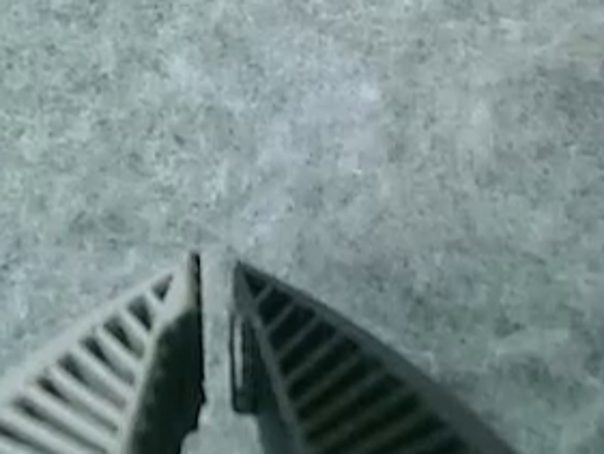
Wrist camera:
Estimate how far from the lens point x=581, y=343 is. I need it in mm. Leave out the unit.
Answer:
165
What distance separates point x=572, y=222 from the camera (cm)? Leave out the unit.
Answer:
17.2
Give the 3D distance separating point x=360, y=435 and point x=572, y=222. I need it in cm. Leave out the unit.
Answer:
8.5
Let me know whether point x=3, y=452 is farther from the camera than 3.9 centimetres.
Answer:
yes
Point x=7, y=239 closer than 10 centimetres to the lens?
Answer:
no
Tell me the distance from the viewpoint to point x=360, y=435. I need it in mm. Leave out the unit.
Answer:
100
